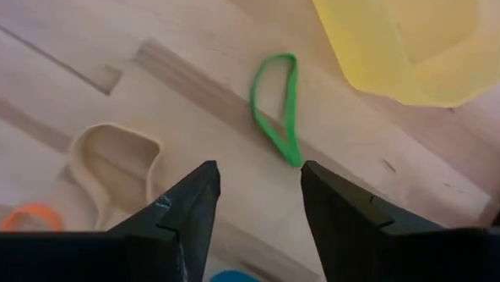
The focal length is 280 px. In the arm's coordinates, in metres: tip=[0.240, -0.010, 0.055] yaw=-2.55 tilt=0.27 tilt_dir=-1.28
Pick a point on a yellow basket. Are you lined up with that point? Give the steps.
Yellow basket: pixel (417, 29)
Where the gripper would land: (246, 144)
Error right in the picture ≈ 0.117 m
Error up in the picture ≈ 0.077 m
Picture right, in the arm's axes = (cos(yaw), sin(yaw)) = (cos(-2.55), sin(-2.55)) = (-0.830, -0.558)
Picture up, in the arm's axes = (-sin(yaw), cos(yaw)) = (0.558, -0.830)
Move = error right × picture right + error up × picture up = 0.117 × (-0.830, -0.558) + 0.077 × (0.558, -0.830) = (-0.054, -0.129) m
Target = tip + move = (0.240, -0.010) + (-0.054, -0.129) = (0.186, -0.139) m
Distance to move = √((-0.054)² + (-0.129)²) = 0.140 m
Lined up (within 0.02 m)? 0.140 ≥ 0.02, so no
